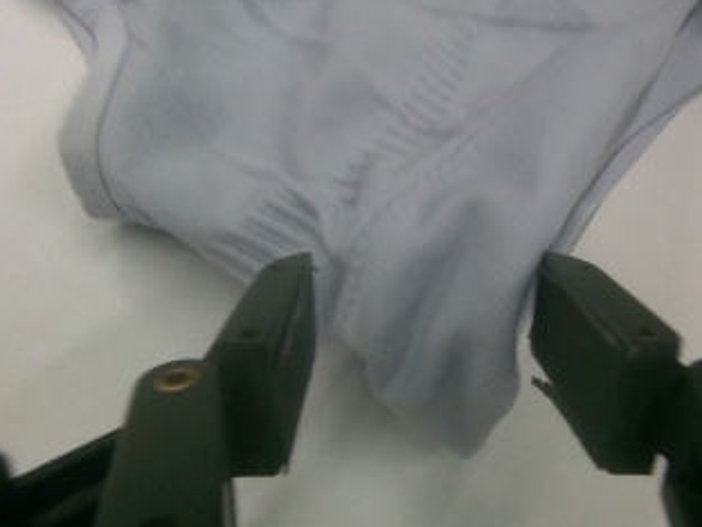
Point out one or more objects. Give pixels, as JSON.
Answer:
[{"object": "ribbed hem", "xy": [430, 338]}]

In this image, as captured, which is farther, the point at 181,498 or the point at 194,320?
the point at 194,320

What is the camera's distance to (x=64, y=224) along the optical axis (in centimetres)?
15.9

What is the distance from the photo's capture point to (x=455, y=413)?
0.109 metres

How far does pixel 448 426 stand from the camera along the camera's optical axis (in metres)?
0.111

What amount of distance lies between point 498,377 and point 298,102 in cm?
11.6

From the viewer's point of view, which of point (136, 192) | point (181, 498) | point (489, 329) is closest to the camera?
point (181, 498)

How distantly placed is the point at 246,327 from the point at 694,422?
0.064 meters

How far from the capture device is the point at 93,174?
13.8cm

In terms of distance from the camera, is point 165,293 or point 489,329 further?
point 165,293

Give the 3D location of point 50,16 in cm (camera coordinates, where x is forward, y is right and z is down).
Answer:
(19.8, -12.0, -9.8)

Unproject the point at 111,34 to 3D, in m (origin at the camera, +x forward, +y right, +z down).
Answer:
(0.180, -0.087, -0.083)

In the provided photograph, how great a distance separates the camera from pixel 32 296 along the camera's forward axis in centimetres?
14.7

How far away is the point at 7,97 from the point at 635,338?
20.8cm

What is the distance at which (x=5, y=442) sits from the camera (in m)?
0.129

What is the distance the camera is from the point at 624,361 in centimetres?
6.7

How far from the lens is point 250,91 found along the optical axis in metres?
0.172

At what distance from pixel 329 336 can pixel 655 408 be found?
0.315 ft
